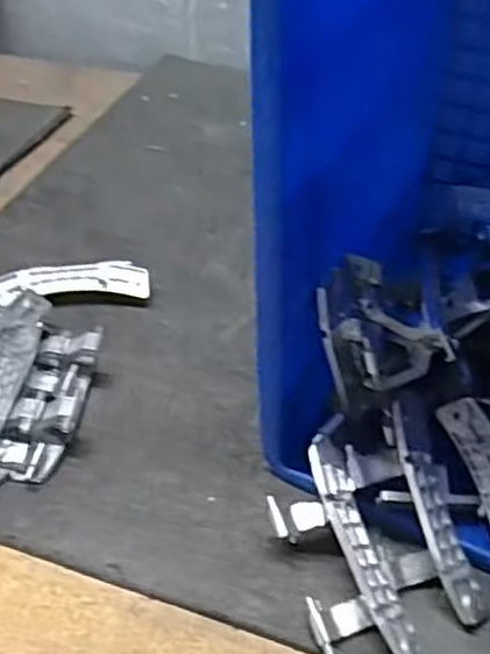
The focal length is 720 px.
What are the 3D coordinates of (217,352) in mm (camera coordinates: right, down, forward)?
(-26, 23, 675)

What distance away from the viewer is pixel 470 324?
0.550 meters

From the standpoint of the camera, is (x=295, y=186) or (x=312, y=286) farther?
(x=312, y=286)

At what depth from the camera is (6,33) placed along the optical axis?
120.7cm

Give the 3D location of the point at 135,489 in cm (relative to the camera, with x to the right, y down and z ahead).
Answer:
(-8.5, 12.7, 56.5)

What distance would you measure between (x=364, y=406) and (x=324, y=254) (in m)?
0.138

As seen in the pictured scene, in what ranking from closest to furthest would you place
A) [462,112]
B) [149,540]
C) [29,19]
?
1. [149,540]
2. [462,112]
3. [29,19]

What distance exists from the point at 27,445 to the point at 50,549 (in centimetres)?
9.3

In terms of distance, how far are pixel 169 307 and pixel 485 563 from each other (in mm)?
387

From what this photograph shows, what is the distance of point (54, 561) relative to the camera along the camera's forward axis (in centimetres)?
51.8

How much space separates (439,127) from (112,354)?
35.9 cm

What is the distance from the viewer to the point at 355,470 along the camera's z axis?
1.679 feet

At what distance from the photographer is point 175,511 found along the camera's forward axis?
548mm

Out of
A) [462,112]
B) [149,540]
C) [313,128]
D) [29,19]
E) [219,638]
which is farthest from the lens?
[29,19]

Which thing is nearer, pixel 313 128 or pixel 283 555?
pixel 313 128

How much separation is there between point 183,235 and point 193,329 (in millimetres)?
170

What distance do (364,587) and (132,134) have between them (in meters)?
0.704

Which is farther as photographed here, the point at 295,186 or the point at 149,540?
the point at 149,540

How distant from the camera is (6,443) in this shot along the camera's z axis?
0.576 m

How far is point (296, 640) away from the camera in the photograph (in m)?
0.469

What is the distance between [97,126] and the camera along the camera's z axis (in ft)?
3.237

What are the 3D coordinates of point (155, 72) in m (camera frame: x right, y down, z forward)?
(-0.133, -0.377, 1.075)

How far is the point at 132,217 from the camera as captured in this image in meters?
0.859
